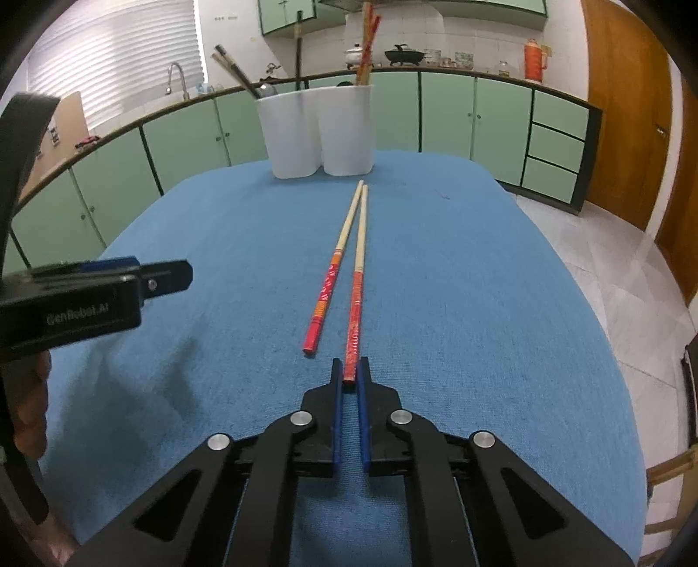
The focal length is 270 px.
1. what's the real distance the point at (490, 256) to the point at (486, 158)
169.7cm.
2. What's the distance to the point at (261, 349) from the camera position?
14.1cm.
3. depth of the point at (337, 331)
14.7cm.
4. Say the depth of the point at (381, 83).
140.2cm.
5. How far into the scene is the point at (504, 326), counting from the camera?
13.8cm.
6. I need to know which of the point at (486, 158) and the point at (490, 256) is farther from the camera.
The point at (486, 158).
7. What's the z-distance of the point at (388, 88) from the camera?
141.1cm.
